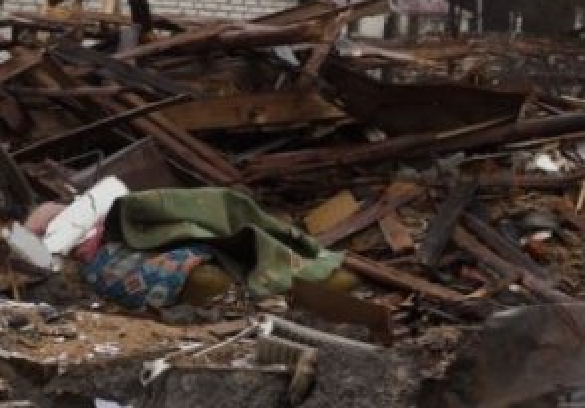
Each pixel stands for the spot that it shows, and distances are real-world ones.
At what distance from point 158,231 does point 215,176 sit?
5.10 feet

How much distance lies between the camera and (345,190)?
42.3ft

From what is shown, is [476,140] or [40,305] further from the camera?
[476,140]

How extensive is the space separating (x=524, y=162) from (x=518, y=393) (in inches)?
233

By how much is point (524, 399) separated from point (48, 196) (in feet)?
15.4

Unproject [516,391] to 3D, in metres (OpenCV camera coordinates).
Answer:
(1.09, 0.91, 8.39)

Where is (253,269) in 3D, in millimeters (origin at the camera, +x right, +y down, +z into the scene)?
(-241, 411, 10891)

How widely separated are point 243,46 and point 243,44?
0.04 m

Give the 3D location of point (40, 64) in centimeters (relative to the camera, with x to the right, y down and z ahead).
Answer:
(-192, -107, 1344)

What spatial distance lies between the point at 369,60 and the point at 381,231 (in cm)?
313

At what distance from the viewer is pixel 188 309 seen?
1048cm

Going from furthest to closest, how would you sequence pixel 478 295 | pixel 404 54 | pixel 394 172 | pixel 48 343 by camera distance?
1. pixel 404 54
2. pixel 394 172
3. pixel 478 295
4. pixel 48 343

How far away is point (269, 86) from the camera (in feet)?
45.4

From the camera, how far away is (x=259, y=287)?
35.1 feet

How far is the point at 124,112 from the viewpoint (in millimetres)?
12858

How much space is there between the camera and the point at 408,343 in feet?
32.8

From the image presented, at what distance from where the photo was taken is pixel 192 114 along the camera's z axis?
513 inches

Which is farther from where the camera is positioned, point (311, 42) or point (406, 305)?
point (311, 42)

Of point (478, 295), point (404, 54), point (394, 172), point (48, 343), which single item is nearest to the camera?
point (48, 343)

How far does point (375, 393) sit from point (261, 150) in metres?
5.39

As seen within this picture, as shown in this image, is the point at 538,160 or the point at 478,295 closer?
the point at 478,295

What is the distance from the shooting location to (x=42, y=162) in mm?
12613

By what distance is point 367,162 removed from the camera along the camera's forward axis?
1308 centimetres
